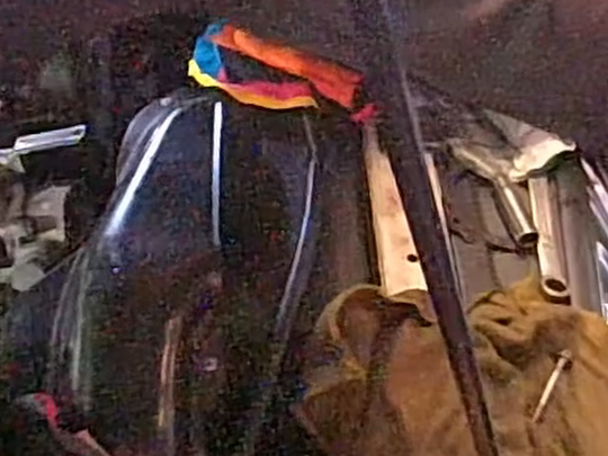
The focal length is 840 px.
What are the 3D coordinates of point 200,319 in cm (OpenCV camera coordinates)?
(-6.2, 5.5, 51.6)

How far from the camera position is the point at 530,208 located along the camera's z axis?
621 millimetres

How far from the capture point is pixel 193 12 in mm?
627

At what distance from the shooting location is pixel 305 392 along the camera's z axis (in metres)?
0.494

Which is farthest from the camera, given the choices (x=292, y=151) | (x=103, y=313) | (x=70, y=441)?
(x=292, y=151)

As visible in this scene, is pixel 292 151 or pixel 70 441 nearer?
pixel 70 441

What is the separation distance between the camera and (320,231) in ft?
1.817

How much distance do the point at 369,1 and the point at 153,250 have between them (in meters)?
0.246

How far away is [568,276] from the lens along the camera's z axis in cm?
58.8

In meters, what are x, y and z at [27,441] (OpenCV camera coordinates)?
(-0.145, 0.112, 0.456)

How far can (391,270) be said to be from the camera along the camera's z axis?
56.6cm

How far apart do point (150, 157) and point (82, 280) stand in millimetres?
103

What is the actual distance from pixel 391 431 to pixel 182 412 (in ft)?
0.391

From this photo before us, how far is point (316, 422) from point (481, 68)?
311 millimetres

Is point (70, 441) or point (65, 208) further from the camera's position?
point (65, 208)

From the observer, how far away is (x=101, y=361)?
49.3 cm

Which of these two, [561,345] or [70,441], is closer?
[70,441]

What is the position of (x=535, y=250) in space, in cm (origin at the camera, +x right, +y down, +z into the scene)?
(16.8, 1.7, 59.8)

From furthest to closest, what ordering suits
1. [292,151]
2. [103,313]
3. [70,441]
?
[292,151], [103,313], [70,441]

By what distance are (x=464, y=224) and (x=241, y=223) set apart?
164 mm

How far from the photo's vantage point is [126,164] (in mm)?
600

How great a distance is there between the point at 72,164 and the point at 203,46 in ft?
0.465

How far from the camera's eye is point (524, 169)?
0.645 metres
